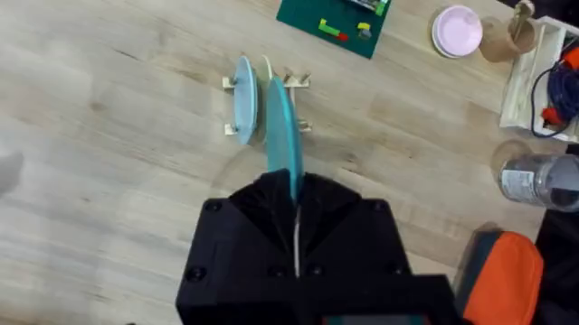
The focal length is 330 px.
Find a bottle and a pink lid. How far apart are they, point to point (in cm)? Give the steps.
Bottle: at (541, 181), depth ≈ 49.5 cm
Pink lid: at (457, 29), depth ≈ 53.7 cm
Gap across the image ≈ 26.7 cm
Depth gap = 53.7 − 49.5 = 4.2 cm
Straight-line distance = √(gap across the image² + depth gap²) = √(26.7² + 4.2²) = 27.0 cm
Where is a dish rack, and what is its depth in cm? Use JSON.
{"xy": [291, 83], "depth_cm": 49.2}
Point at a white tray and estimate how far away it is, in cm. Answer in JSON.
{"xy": [530, 77], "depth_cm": 54.9}
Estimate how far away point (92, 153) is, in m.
0.46
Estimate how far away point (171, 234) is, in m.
0.48
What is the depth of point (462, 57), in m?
0.56
